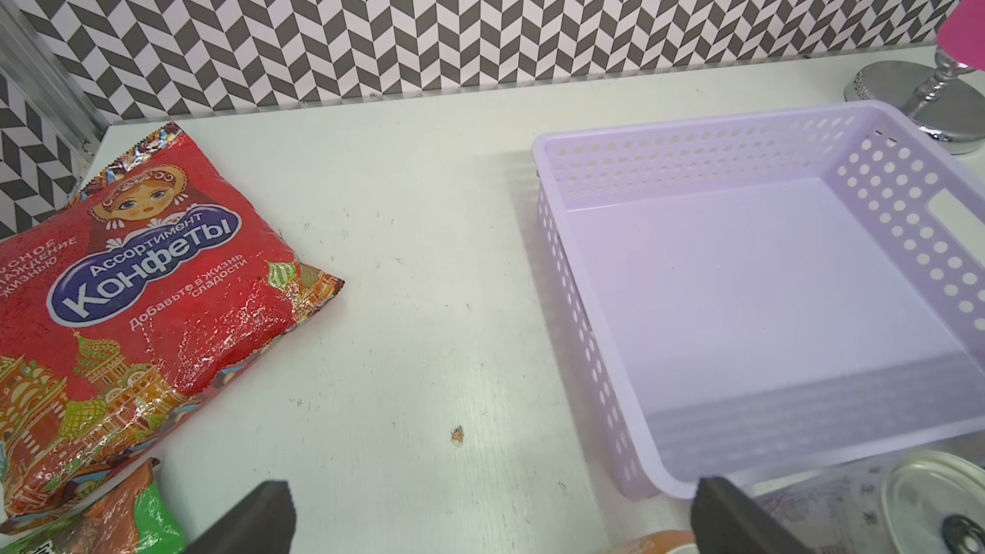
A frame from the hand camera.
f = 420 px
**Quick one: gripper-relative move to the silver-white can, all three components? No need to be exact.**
15cm to the right, 5cm down and 3cm forward

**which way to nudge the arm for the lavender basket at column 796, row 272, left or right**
right

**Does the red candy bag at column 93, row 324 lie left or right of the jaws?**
left

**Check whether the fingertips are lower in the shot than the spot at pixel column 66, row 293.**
yes

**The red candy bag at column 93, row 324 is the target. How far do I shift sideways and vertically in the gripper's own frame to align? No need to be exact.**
27cm to the left and 9cm down

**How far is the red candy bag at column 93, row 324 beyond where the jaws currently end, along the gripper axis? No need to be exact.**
approx. 18cm

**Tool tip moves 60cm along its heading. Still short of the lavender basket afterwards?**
no

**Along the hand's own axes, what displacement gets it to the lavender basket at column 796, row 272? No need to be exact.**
29cm to the right, 10cm down and 27cm forward

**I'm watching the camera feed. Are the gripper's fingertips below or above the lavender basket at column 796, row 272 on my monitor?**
below

